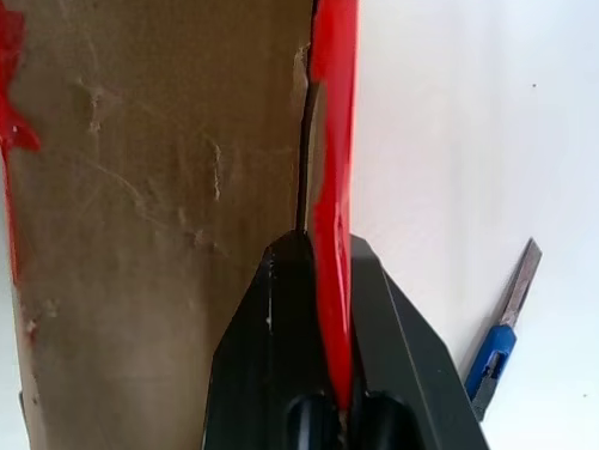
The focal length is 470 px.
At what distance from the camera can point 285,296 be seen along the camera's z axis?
70 mm

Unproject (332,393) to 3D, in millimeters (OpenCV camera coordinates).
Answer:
(4, 21, 61)

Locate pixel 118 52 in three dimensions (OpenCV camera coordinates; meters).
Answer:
(-0.038, -0.037, 0.096)

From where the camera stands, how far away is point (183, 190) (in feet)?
0.341

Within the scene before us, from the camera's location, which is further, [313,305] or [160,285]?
[160,285]

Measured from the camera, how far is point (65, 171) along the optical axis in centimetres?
10.1

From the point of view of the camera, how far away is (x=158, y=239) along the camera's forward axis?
10.6 centimetres

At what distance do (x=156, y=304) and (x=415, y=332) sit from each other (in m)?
0.065

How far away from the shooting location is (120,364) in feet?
0.358

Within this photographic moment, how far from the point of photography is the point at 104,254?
0.105m

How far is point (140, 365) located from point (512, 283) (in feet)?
0.363

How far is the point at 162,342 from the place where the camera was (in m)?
0.111

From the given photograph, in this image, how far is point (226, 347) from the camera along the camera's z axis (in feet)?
0.213

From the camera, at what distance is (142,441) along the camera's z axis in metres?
0.113

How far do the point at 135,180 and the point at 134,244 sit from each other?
0.048ft

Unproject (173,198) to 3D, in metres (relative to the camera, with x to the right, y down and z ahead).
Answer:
(-0.028, -0.006, 0.104)

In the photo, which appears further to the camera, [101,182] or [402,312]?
[101,182]

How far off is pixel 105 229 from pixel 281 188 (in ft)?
0.132

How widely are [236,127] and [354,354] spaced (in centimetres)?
5.9

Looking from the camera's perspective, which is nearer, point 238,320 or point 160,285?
point 238,320
